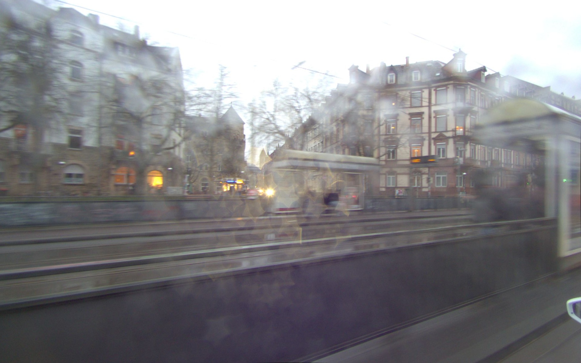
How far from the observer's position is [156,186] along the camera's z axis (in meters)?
37.9

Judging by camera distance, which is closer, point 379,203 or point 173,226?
point 173,226

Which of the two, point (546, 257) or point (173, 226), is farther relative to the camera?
point (173, 226)

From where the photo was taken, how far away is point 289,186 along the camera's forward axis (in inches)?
525

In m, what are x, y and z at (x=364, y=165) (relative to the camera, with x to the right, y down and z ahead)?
(3.39, -0.84, 14.14)

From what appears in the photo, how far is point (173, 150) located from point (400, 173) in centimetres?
3207

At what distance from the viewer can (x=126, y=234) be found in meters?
8.28

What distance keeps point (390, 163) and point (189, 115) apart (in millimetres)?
29430

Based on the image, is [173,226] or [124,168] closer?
[173,226]

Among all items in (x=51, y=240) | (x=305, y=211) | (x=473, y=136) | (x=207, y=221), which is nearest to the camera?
(x=473, y=136)

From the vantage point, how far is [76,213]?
9.29 m

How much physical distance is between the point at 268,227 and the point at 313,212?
3506mm

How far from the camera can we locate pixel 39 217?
8.86 m

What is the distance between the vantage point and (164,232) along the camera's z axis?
8865 mm

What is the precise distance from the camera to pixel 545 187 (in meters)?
5.08

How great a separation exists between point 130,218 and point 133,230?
1814mm

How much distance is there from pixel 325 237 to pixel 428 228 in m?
11.5

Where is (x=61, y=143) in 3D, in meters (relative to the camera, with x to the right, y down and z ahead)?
(-23.70, -3.97, 30.49)

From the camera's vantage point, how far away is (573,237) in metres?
4.95

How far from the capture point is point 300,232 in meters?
13.3

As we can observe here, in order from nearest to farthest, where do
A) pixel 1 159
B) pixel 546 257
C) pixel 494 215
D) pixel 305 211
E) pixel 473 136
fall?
pixel 494 215 < pixel 546 257 < pixel 473 136 < pixel 305 211 < pixel 1 159

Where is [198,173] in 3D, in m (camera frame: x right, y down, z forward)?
(-21.96, -2.27, 69.16)

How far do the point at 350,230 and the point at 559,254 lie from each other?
417 inches
